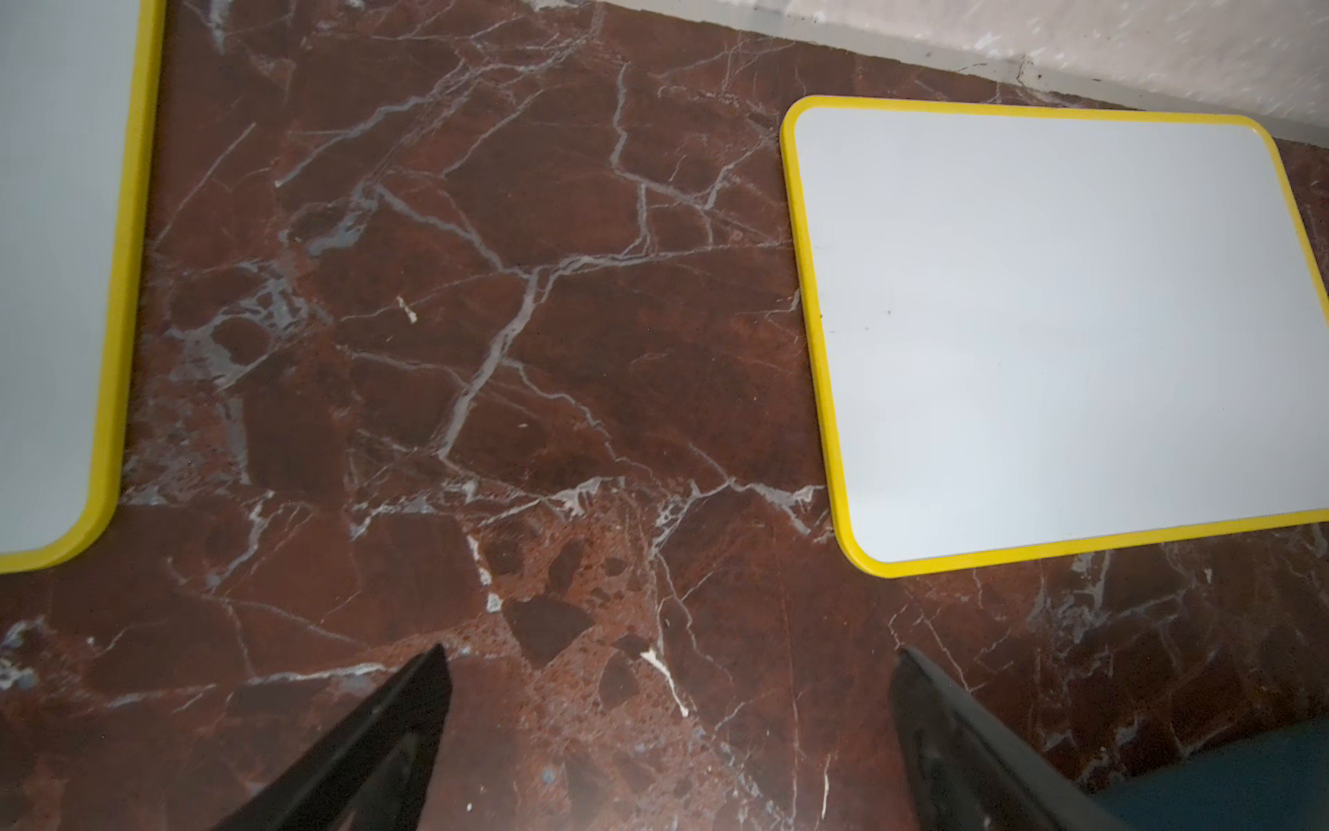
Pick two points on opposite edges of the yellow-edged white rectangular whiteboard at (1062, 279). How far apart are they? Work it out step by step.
Physical size ≈ 21.6 cm
Opposite edges: (1040, 108), (1098, 548)
Size in pixels = √((1098 − 1040)² + (548 − 108)²) = 444 px
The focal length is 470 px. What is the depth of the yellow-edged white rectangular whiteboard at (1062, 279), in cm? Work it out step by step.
Distance = focal length × physical size / size in pixels = 470 × 21.6 / 444 = 22.9 cm
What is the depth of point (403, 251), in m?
0.191
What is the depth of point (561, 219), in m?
0.204
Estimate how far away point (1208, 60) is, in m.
0.279
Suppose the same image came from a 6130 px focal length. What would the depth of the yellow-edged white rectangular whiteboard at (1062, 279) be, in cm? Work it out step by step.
Distance = focal length × physical size / size in pixels = 6130 × 21.6 / 444 = 298.2 cm
